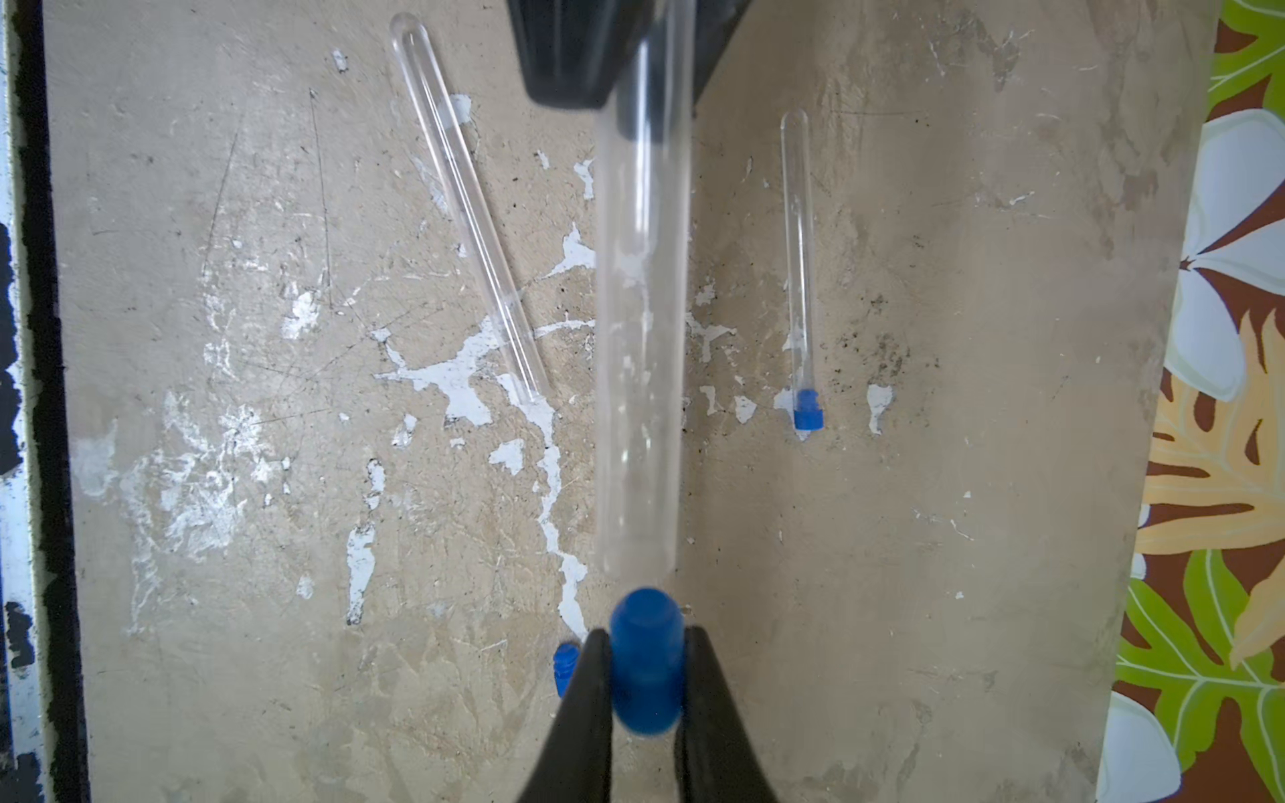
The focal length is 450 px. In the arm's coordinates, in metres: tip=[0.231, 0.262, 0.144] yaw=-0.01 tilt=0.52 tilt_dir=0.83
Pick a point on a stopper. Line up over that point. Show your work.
Stopper: at (645, 668)
Spot straight below the gripper: (642, 657)
Error right in the image ≈ -0.005 m
Error up in the image ≈ 0.008 m (measured parallel to the ground, though from here the point appears below the landing spot)
Image right, in the arm's axes = (cos(yaw), sin(yaw)) = (cos(-0.01), sin(-0.01)) = (1.000, -0.010)
Image up, in the arm's axes = (-sin(yaw), cos(yaw)) = (0.010, 1.000)
Move = error right * image right + error up * image up = -0.005 * (1.000, -0.010) + 0.008 * (0.010, 1.000) = (-0.005, 0.008) m
Goal = tip + move = (0.231, 0.262) + (-0.005, 0.008) = (0.226, 0.270) m
Length of the move = sqrt((-0.005)^2 + 0.008^2) = 0.009 m
Already lined up (within 0.02 m)? 0.009 < 0.02, so yes
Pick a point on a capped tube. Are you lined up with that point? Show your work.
Capped tube: at (800, 264)
Spot straight below the gripper: (642, 657)
Error right in the image ≈ 0.143 m
Error up in the image ≈ 0.110 m
Image right, in the arm's axes = (cos(yaw), sin(yaw)) = (cos(-0.01), sin(-0.01)) = (1.000, -0.010)
Image up, in the arm's axes = (-sin(yaw), cos(yaw)) = (0.010, 1.000)
Move = error right * image right + error up * image up = 0.143 * (1.000, -0.010) + 0.110 * (0.010, 1.000) = (0.144, 0.109) m
Goal = tip + move = (0.231, 0.262) + (0.144, 0.109) = (0.375, 0.371) m
Length of the move = sqrt(0.144^2 + 0.109^2) = 0.181 m
Lined up (within 0.02 m)? 0.181 >= 0.02, so no
